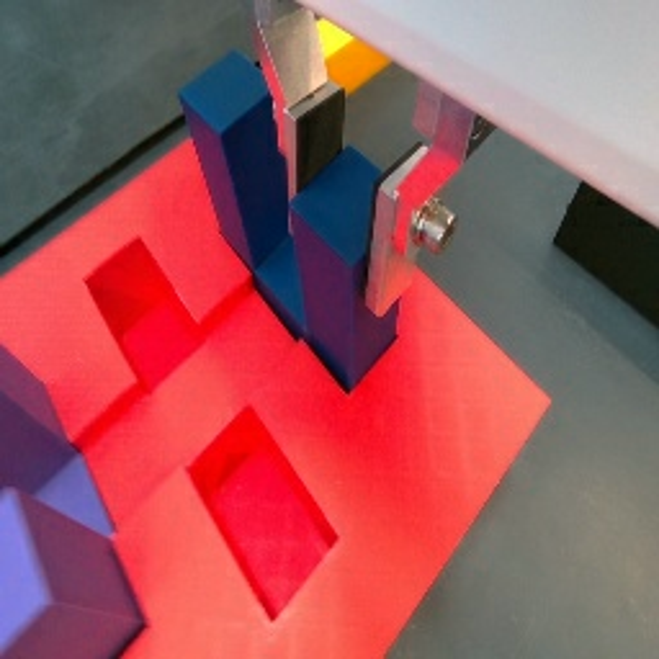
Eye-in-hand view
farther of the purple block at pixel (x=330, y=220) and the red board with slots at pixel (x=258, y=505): the red board with slots
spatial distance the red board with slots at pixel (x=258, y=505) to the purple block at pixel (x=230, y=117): 0.139 meters
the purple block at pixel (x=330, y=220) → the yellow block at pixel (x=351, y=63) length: 0.249 meters
